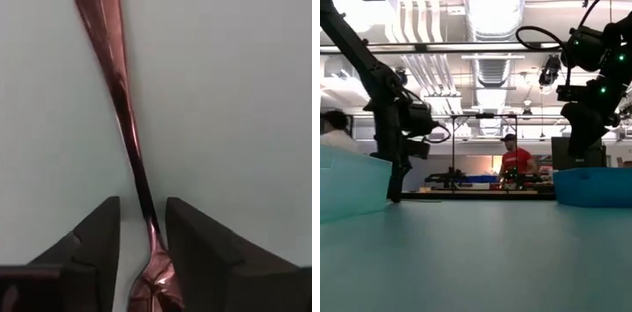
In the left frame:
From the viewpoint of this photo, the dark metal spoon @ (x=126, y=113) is 0.086 metres away.
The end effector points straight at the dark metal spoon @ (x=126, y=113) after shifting 0.007 metres to the left and 0.039 metres up.
